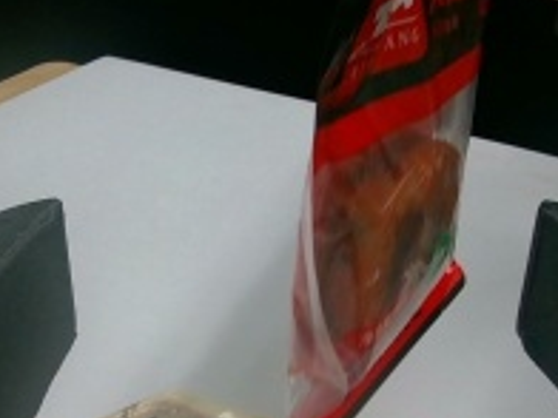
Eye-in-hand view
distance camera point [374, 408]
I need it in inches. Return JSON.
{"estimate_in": 11.4}
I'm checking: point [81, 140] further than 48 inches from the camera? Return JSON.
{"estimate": false}
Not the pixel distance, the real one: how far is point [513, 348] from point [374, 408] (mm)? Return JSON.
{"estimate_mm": 93}
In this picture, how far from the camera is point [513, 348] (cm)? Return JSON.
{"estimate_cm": 33.1}
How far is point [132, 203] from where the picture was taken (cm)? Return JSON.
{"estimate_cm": 42.8}
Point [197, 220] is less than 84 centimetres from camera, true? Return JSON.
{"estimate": true}
